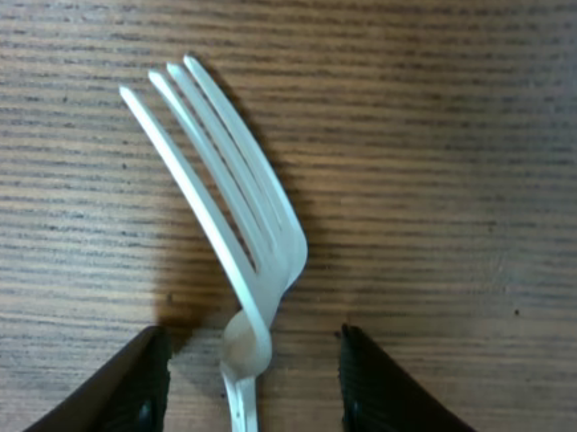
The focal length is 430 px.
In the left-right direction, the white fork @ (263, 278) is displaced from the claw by 0.2 cm to the right.
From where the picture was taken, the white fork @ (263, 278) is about 8.6 cm away.
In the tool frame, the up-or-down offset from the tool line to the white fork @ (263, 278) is 1.9 cm up.
